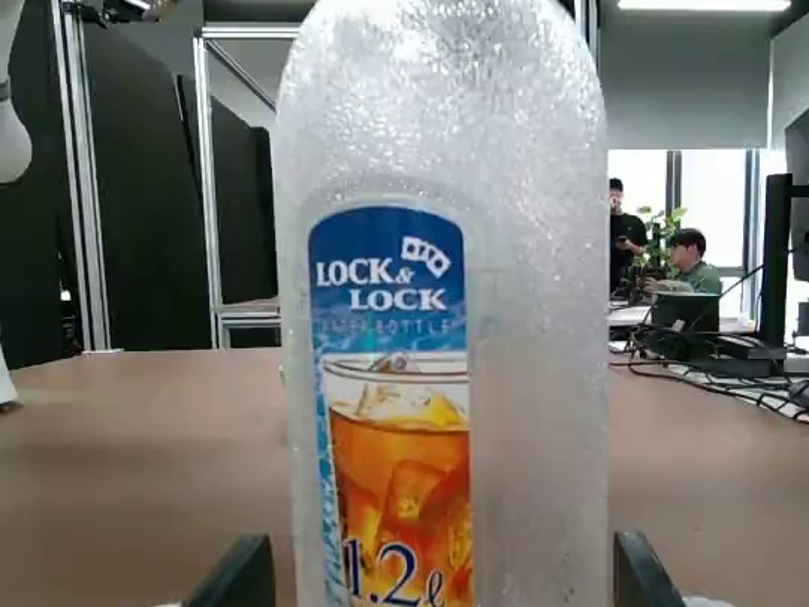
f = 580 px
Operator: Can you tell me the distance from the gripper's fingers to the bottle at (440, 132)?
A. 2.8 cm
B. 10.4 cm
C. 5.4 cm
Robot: B.
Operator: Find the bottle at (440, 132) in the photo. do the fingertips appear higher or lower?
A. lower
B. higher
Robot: A.
